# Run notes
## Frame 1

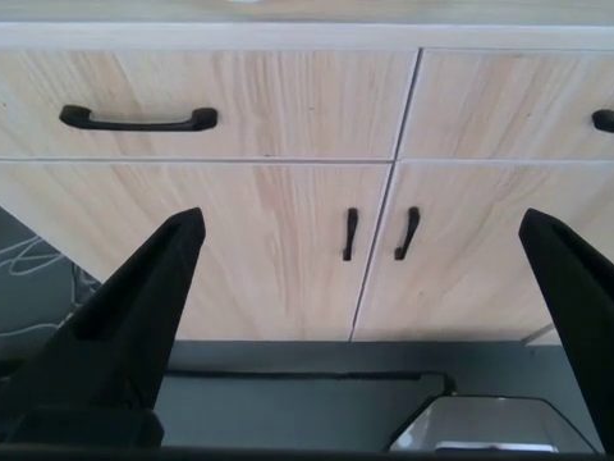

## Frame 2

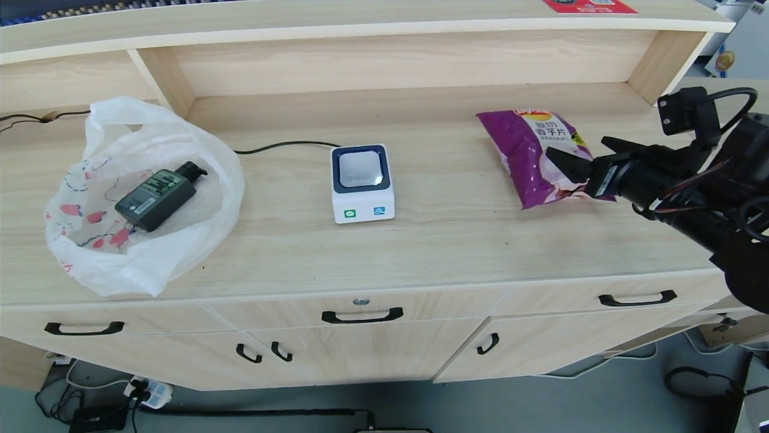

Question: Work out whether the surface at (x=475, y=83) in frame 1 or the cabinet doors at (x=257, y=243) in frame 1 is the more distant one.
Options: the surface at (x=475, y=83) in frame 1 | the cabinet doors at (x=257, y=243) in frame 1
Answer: the cabinet doors at (x=257, y=243) in frame 1

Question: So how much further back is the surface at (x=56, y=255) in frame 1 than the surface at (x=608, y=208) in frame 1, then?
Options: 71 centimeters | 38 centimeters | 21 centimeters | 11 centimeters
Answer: 71 centimeters

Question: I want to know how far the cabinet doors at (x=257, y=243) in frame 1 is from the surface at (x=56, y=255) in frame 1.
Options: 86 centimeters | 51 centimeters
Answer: 86 centimeters

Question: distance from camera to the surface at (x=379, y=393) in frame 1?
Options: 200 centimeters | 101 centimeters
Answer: 101 centimeters

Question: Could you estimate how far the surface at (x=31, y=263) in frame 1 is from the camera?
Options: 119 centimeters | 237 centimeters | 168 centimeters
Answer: 119 centimeters

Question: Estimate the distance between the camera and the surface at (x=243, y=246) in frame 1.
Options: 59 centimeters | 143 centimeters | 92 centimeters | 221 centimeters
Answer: 59 centimeters

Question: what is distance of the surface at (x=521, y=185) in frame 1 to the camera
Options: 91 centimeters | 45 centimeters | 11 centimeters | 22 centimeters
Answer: 45 centimeters

